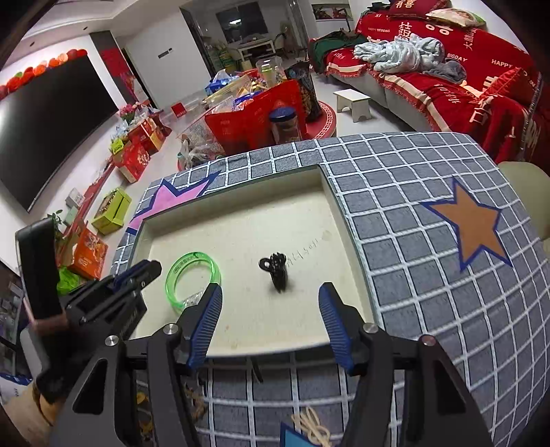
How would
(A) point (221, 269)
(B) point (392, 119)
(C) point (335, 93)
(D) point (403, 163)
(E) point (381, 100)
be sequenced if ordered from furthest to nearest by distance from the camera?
(C) point (335, 93)
(B) point (392, 119)
(E) point (381, 100)
(D) point (403, 163)
(A) point (221, 269)

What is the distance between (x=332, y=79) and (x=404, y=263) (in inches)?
114.72

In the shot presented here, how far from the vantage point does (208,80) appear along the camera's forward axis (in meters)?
3.498

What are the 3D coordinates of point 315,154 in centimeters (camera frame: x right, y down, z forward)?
(7.7, -13.5, 33.2)

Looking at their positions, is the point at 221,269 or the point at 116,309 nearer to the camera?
the point at 116,309

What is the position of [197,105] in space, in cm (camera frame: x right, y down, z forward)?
(-30.6, -55.6, 74.6)

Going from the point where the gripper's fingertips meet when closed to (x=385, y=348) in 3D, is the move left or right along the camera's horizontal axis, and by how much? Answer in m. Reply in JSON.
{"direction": "right", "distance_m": 0.041}

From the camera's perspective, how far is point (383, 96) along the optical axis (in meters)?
1.068

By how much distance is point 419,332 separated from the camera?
146 millimetres

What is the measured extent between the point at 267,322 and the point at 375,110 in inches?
72.49

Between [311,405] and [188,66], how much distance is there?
500.2 cm

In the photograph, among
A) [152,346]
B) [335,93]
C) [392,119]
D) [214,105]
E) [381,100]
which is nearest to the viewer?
[152,346]

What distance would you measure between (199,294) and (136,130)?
2512mm

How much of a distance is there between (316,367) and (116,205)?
188.3cm

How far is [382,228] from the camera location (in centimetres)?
22.2

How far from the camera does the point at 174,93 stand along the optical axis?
3.441 meters

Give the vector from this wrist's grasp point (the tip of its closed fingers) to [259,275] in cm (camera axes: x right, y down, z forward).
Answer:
(-1.2, 0.8, 10.0)

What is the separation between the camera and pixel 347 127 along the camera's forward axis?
4.337 feet

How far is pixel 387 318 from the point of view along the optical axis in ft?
0.544

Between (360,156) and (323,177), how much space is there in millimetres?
110

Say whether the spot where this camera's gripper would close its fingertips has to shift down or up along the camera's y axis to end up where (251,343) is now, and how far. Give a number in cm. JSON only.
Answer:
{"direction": "down", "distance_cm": 6.9}

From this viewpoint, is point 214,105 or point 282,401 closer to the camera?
point 282,401

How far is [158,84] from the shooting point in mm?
3169

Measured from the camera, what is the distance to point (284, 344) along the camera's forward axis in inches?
7.07

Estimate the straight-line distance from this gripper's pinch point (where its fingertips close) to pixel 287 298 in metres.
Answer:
0.082

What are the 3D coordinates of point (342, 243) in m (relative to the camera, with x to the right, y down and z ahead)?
(0.081, 0.009, 0.225)

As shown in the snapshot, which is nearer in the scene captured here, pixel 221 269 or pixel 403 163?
pixel 221 269
